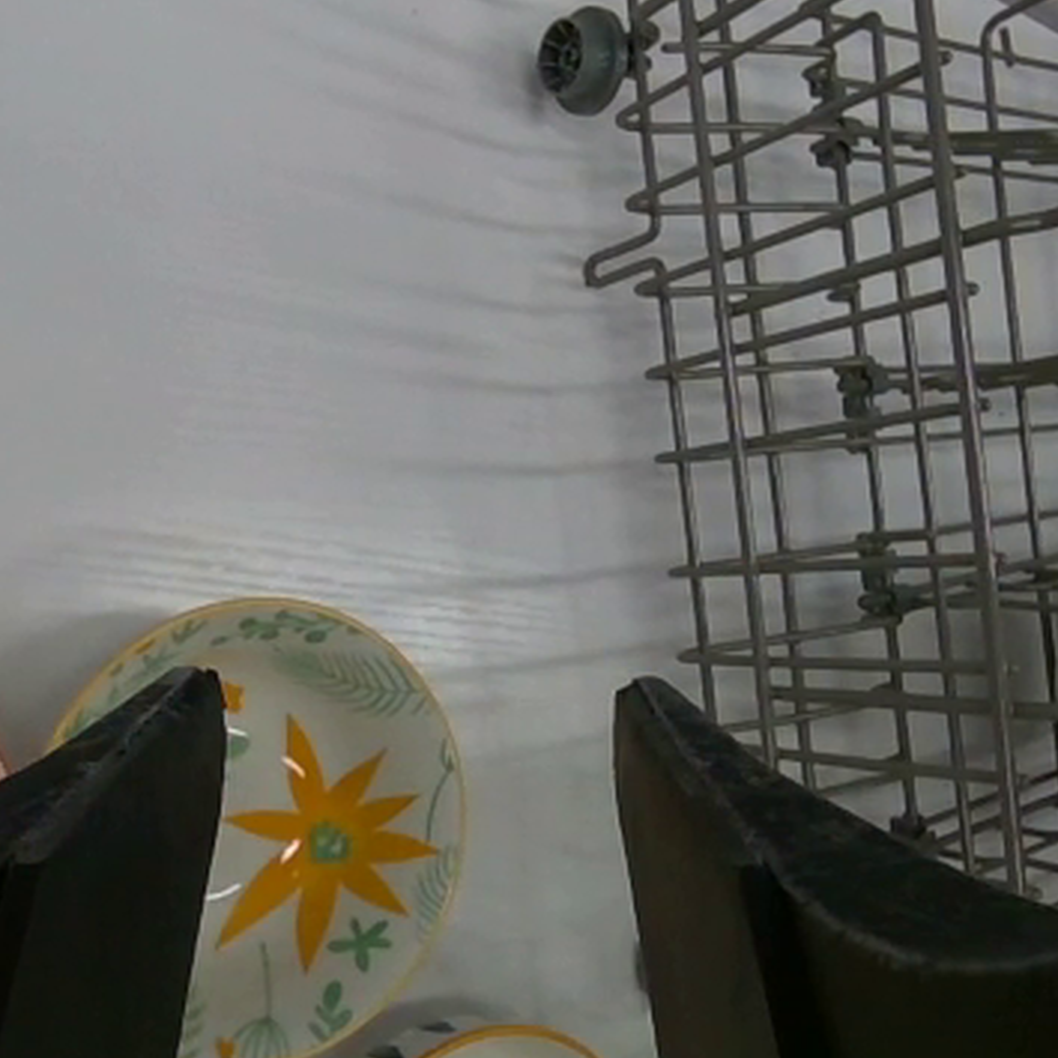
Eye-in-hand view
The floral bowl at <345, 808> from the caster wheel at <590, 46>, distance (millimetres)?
Best guess: 265 mm.
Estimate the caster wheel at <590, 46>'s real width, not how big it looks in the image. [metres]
That'd be about 0.035 m.
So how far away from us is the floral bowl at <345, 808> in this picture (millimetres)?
Its depth is about 348 mm.
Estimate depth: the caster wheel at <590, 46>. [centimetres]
39.6 cm.
